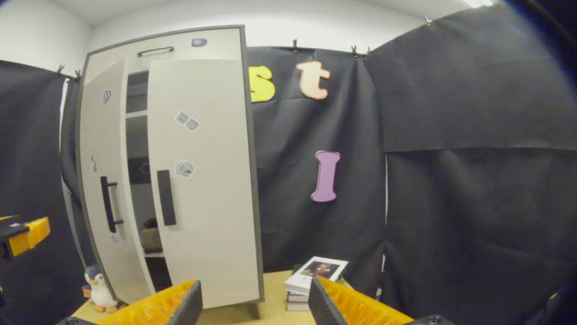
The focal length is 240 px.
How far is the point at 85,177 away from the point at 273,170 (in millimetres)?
870

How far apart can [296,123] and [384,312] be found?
45.36 inches

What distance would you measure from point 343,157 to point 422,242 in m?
0.678

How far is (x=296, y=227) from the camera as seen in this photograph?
3.884 ft

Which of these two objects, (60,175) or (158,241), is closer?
(158,241)

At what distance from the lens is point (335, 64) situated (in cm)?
126.2

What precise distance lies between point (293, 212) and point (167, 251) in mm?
773

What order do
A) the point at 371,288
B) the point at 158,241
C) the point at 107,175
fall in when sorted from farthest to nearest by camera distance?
the point at 371,288, the point at 158,241, the point at 107,175

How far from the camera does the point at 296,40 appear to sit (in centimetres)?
122.9

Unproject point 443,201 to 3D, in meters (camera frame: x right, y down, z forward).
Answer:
(0.727, 0.165, 0.860)

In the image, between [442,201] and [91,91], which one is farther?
[442,201]

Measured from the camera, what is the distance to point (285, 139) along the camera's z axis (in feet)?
3.879

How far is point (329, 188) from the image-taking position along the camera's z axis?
1.223 meters

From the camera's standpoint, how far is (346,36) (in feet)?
4.296

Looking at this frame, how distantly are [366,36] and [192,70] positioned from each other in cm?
138.2

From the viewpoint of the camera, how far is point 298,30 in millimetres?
1253

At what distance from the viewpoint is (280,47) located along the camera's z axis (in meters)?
1.206

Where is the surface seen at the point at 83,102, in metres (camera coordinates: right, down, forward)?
(-0.582, -0.237, 0.446)

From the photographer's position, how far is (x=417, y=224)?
3.349ft

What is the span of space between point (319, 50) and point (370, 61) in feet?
1.062

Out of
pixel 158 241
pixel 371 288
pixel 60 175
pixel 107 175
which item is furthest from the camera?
pixel 371 288

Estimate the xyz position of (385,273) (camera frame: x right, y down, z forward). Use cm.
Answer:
(66.1, 76.0, 120.8)
